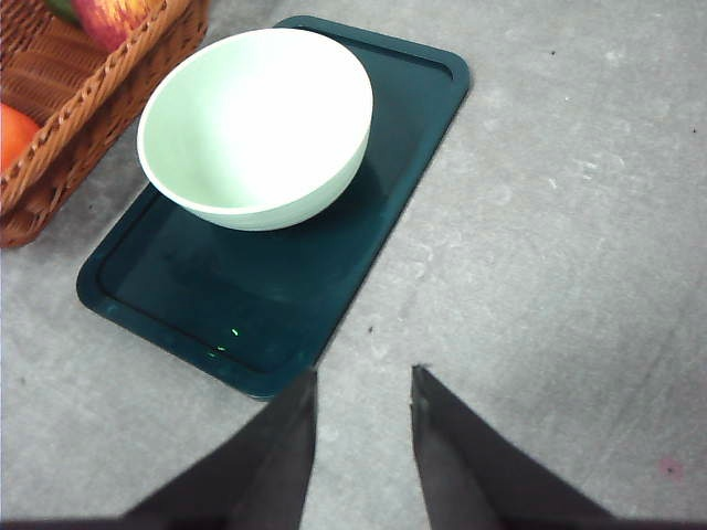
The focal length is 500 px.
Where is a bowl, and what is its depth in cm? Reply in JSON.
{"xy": [254, 129], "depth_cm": 32.8}
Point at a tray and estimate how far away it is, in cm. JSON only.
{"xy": [249, 306], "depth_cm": 29.2}
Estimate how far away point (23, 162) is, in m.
0.276
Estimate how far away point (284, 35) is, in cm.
30.1
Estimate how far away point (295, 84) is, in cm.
31.9
